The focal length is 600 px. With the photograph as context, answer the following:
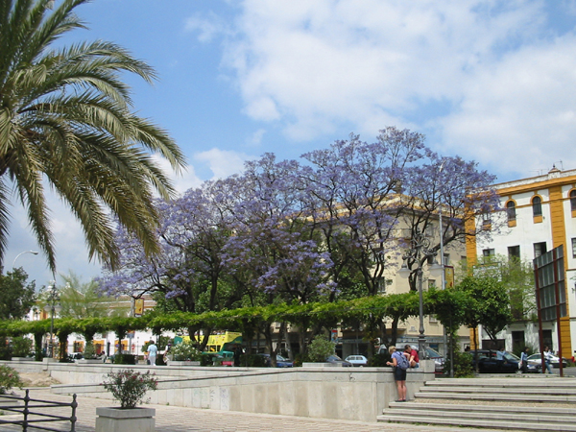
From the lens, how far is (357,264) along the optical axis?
31.0 m

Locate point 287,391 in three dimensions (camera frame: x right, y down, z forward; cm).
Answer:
(-1, 529, 1805)

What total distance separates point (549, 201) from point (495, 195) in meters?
17.1

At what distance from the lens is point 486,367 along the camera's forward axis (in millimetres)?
29453

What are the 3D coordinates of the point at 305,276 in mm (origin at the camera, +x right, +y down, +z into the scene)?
(914, 3137, 30750)

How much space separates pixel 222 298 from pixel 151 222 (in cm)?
3366

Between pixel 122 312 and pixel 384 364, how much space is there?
51.8m

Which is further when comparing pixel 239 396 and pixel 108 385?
pixel 239 396

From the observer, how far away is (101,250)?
10.9 metres

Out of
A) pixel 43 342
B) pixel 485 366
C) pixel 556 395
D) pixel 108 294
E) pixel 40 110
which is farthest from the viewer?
pixel 43 342

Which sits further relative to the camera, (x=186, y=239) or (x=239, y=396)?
(x=186, y=239)

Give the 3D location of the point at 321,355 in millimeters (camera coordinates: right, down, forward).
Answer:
(1218, 5138, 21984)

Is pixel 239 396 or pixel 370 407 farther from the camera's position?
pixel 239 396

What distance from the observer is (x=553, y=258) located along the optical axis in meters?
18.0

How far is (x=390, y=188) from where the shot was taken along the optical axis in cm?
3020

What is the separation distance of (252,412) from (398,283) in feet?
110

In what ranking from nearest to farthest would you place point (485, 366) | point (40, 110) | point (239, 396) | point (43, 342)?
point (40, 110) → point (239, 396) → point (485, 366) → point (43, 342)

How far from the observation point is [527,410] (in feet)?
45.5

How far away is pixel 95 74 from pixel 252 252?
21.3 meters

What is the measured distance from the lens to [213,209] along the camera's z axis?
33844 millimetres

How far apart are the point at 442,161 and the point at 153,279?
57.8ft

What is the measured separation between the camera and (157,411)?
62.8ft

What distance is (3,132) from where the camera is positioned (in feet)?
31.0
